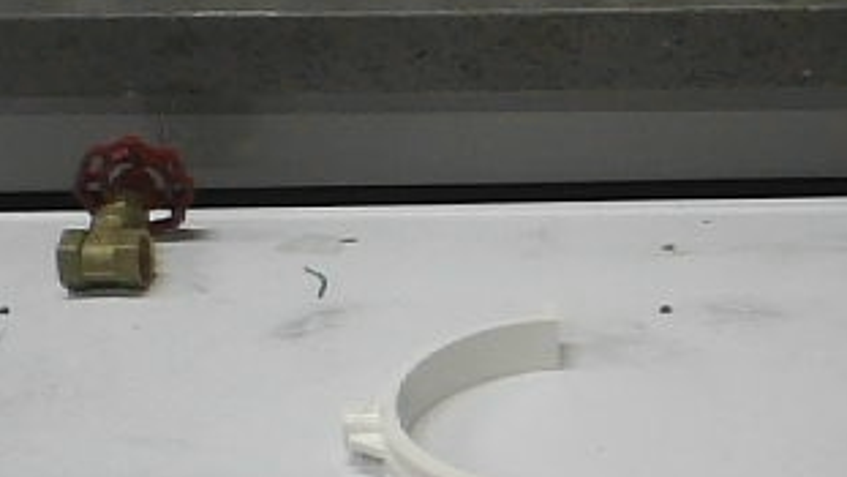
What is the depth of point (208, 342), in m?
0.528
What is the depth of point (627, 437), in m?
0.460
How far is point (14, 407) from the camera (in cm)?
48.3
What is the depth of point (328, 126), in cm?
65.3
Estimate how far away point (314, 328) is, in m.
0.537
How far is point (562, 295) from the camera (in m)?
0.567
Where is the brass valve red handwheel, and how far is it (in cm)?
(123, 181), 60.2 cm
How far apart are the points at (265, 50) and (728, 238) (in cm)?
23.1
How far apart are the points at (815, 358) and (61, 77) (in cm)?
37.6
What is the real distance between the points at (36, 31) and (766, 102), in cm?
34.4
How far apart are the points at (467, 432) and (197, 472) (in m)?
0.091
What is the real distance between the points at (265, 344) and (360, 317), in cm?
4.2
